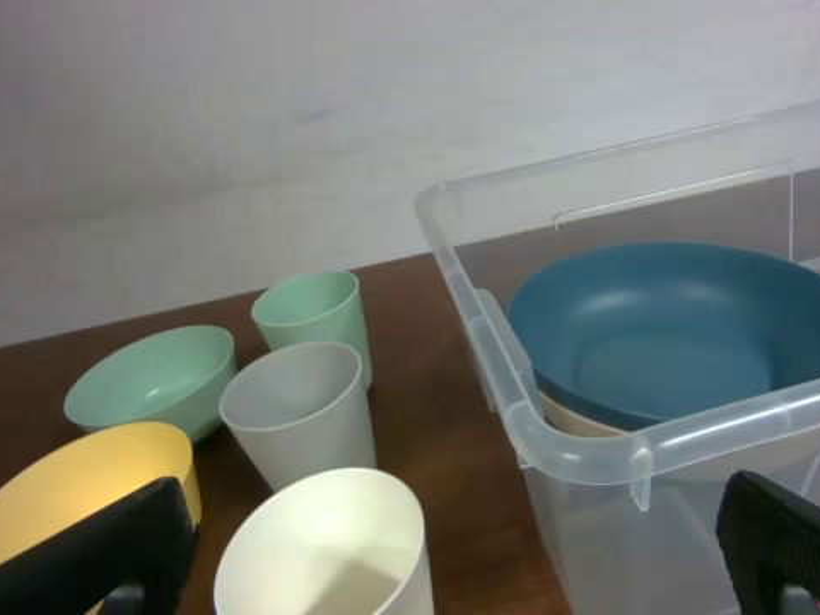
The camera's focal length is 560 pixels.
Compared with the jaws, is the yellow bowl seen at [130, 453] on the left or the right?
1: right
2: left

2

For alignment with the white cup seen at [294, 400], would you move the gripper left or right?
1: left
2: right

1

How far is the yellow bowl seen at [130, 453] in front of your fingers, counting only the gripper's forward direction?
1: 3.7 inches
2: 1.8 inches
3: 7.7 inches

3

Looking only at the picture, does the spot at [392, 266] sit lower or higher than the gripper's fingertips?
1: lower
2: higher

2

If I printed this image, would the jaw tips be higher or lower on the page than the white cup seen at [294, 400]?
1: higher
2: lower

2

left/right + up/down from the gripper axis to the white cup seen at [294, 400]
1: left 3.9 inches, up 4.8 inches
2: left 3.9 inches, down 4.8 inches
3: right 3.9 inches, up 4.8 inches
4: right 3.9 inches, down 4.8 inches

2

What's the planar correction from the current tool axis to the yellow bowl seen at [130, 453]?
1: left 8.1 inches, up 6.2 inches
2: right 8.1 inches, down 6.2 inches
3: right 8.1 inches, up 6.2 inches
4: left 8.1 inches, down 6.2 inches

4

